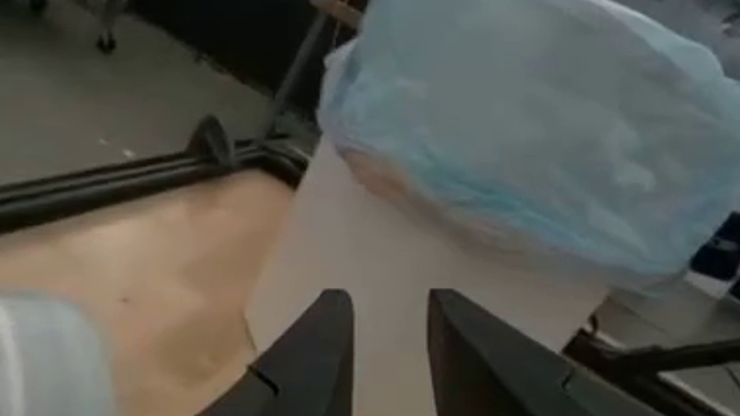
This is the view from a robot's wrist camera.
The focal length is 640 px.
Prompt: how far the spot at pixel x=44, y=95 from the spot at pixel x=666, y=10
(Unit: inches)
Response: Approx. 173.8 in

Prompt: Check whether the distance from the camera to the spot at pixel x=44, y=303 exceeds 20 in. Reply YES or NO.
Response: NO

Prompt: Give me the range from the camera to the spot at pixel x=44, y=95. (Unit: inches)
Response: Approx. 108.9 in

